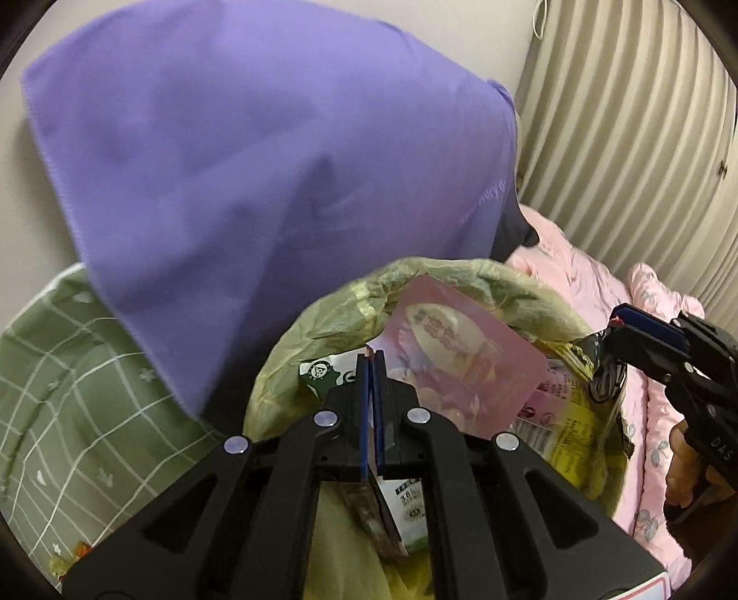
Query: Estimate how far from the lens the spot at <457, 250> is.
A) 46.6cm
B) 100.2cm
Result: A
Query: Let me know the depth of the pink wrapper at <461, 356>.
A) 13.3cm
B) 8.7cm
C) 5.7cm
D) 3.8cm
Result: A
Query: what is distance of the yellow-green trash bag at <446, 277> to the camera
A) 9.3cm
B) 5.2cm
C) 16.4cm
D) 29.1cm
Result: C
